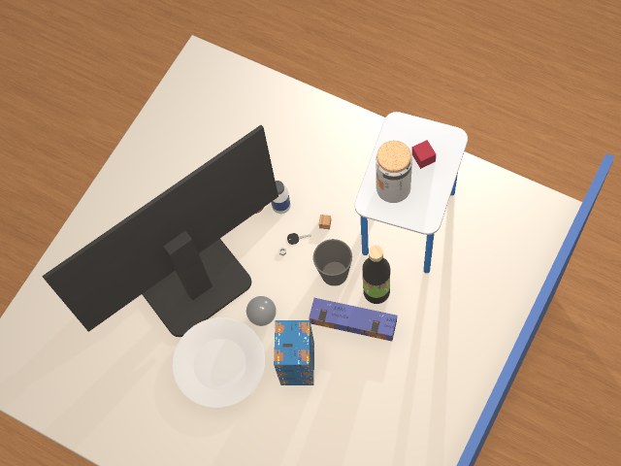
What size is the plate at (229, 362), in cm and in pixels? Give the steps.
Actual size ≈ 20.1 cm
Opposite edges: (173, 362), (264, 362)
Size in the image = 264 − 173 = 91 px
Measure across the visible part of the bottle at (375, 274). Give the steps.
Actual size ≈ 5.7 cm
Opposite edges: (362, 274), (389, 274)
Size in the image = 389 − 362 = 27 px
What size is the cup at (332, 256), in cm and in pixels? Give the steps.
Actual size ≈ 10.5 cm
Opposite edges: (332, 239), (332, 285)
Size in the image = 285 − 239 = 46 px
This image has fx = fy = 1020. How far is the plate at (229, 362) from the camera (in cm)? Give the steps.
Distance from the camera = focal length × actual size / size in the image = 1020 × 20.1 / 91 = 225.3 cm
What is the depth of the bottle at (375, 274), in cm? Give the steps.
Distance from the camera = focal length × actual size / size in the image = 1020 × 5.7 / 27 = 215.3 cm
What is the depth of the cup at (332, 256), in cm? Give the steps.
Distance from the camera = focal length × actual size / size in the image = 1020 × 10.5 / 46 = 232.8 cm
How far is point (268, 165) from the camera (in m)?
2.108
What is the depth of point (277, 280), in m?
2.331
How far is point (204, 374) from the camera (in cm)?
224.8
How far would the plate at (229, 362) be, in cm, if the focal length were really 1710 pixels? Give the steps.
Distance from the camera = focal length × actual size / size in the image = 1710 × 20.1 / 91 = 377.7 cm
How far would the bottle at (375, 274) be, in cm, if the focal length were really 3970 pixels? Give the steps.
Distance from the camera = focal length × actual size / size in the image = 3970 × 5.7 / 27 = 838.1 cm
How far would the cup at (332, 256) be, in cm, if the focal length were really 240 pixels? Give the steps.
Distance from the camera = focal length × actual size / size in the image = 240 × 10.5 / 46 = 54.8 cm
